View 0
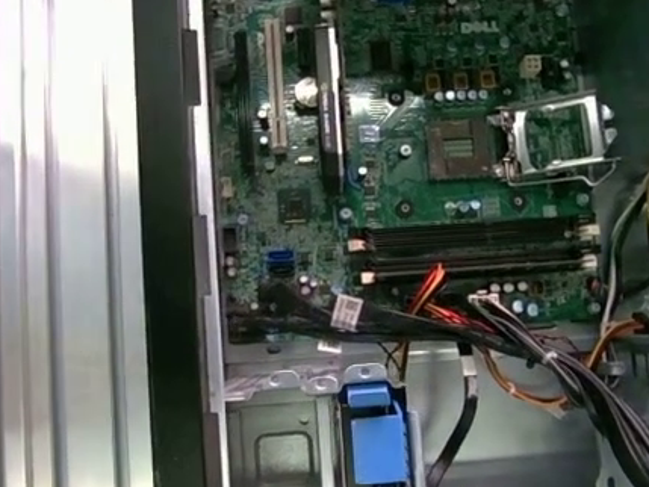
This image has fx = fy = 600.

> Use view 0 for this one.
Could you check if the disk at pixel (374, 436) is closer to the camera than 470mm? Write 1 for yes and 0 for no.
1
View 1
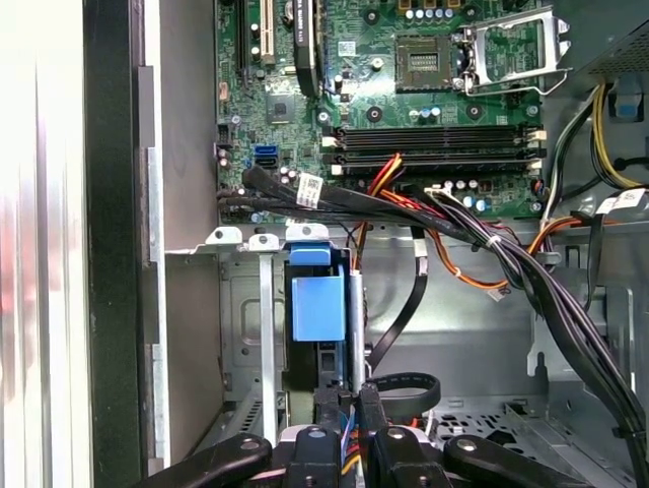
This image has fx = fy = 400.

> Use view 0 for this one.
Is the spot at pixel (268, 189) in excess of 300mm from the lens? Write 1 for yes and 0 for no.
1
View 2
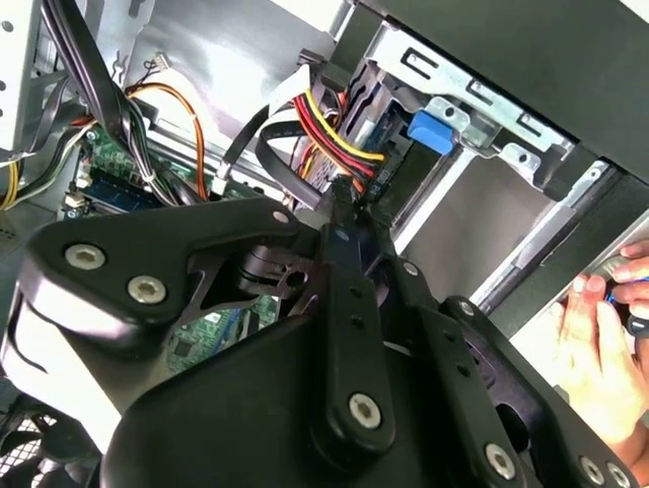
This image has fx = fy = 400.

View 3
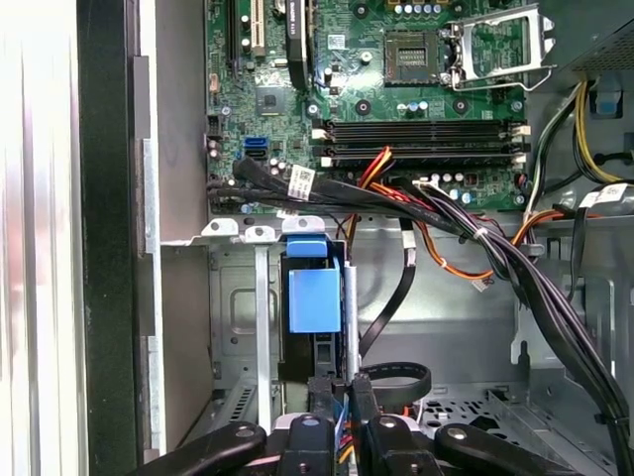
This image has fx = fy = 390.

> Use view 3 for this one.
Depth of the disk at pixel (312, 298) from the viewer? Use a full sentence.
The distance between the lens and the disk at pixel (312, 298) is 162mm.
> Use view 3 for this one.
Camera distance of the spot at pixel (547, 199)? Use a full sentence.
From where the picture was taken, the spot at pixel (547, 199) is about 310mm away.
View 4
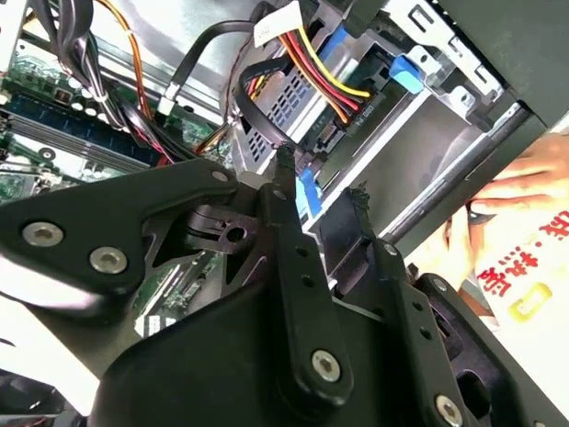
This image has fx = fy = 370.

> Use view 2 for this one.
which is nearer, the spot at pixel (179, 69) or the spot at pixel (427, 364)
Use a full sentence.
Out of the spot at pixel (179, 69) and the spot at pixel (427, 364), closest to the camera is the spot at pixel (427, 364).
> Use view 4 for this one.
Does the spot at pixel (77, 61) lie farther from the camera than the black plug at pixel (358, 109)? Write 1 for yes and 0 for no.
1
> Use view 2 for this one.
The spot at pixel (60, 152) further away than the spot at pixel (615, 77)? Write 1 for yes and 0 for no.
1
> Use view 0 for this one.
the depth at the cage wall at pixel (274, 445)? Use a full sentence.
The cage wall at pixel (274, 445) has a depth from the camera of 383mm.
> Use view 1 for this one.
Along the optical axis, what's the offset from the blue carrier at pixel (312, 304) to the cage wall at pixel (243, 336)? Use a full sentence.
The depth gap between the blue carrier at pixel (312, 304) and the farther cage wall at pixel (243, 336) is 154mm.
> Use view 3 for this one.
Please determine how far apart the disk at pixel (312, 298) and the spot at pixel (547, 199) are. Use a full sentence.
The distance from the disk at pixel (312, 298) to the spot at pixel (547, 199) is 244mm.
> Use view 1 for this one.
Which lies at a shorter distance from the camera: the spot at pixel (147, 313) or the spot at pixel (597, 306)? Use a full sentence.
Of the spot at pixel (147, 313) and the spot at pixel (597, 306), nearest the camera position is the spot at pixel (147, 313).
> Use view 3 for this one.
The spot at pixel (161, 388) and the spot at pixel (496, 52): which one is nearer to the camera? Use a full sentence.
From the camera's viewpoint, the closer of the spot at pixel (161, 388) and the spot at pixel (496, 52) is the spot at pixel (161, 388).
